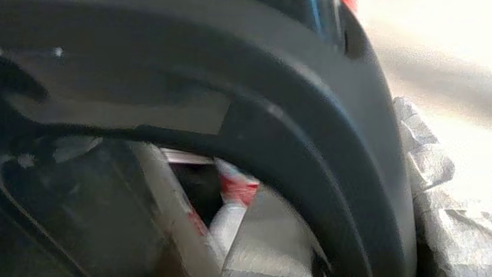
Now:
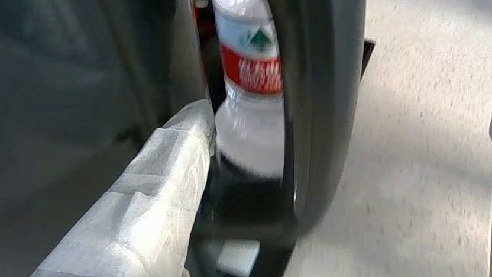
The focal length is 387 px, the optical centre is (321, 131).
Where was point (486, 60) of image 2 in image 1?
[484, 174]
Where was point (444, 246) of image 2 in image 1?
out of view
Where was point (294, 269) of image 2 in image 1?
out of view
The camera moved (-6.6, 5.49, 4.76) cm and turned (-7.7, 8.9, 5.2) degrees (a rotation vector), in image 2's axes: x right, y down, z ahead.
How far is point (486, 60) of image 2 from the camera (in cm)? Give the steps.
Match in image 1: (484, 174)
Lens distortion: small
Without the rotation = (484, 174) rotated by (7.7, -8.9, -5.2) degrees = (417, 109)
Shift in x = 417 - 486 = -69 px
Pixels from centre = 417 - 321 = 96 px
Depth = (focal length × move right - pixels from centre × move ahead) / shift = (387 × (-6.6) - 96 × 4.76) / (-69) = (-2554.2 - 456.96) / (-69) = -3011.16 / (-69) = 43.6 cm
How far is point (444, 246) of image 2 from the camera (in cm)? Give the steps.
Match in image 1: out of view, so can't triangulate
Depth by eye ≈ 27.8 cm
